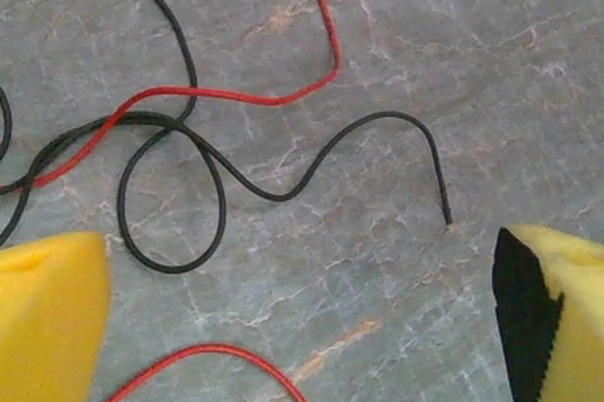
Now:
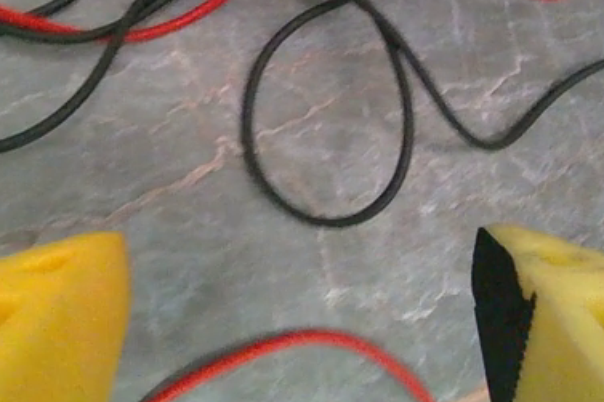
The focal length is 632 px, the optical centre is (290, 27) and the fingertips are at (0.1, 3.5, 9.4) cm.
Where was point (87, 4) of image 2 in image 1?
[2, 169]
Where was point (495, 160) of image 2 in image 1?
[292, 208]
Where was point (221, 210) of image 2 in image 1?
[116, 282]
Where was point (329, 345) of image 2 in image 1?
[205, 353]
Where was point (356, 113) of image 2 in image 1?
[194, 198]
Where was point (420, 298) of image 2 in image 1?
[260, 308]
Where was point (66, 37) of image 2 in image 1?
out of view
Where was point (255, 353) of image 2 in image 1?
[156, 370]
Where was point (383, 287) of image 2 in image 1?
[234, 307]
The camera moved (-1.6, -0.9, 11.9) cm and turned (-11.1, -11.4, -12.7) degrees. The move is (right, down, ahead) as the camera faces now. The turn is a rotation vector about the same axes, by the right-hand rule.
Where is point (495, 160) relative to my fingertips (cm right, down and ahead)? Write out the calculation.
In image 1: (292, 208)
Lens distortion: small
Corrected for the turn = (292, 208) rotated by (11.1, 11.4, 12.7) degrees = (390, 93)
Disparity in x = 390 - 495 = -105 px
Pixels from centre = 390 - 290 = 100 px
Depth = (focal length × move right - pixels from centre × move ahead) / disparity = (632 × (-1.6) - 100 × 11.9) / (-105) = (-1011.2 - 1190) / (-105) = -2201.2 / (-105) = 21.0 cm
Right of the camera = (x - centre x) × depth / focal length = (495 - 290) × 21.0 / 632 = 6.8 cm
Down from the camera = (y - centre y) × depth / focal length = (160 - 27) × 21.0 / 632 = 4.4 cm
From the fingertips = (right, down, depth) - fingertips = (6.8, 4.4, 21.0) - (0.1, 3.5, 9.4) = (6.7, 0.9, 11.6) cm
If I closed now, would that point be between the fingertips? no
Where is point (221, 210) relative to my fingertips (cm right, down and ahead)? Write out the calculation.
In image 1: (116, 282)
Lens distortion: small
Corrected for the turn = (116, 282) rotated by (11.1, 11.4, 12.7) degrees = (217, 115)
Disparity in y = 115 - 210 = -95 px
Pixels from centre = 115 - 27 = 88 px
Depth = (focal length × move down - pixels from centre × move ahead) / disparity = (632 × (-0.9) - 88 × 11.9) / (-95) = (-568.8 - 1047.2) / (-95) = -1616 / (-95) = 17.0 cm
Right of the camera = (x - centre x) × depth / focal length = (221 - 290) × 17.0 / 632 = -1.9 cm
Down from the camera = (y - centre y) × depth / focal length = (210 - 27) × 17.0 / 632 = 4.9 cm
From the fingertips = (right, down, depth) - fingertips = (-1.9, 4.9, 17.0) - (0.1, 3.5, 9.4) = (-2.0, 1.4, 7.6) cm
If I closed now, would that point be between the fingertips? no
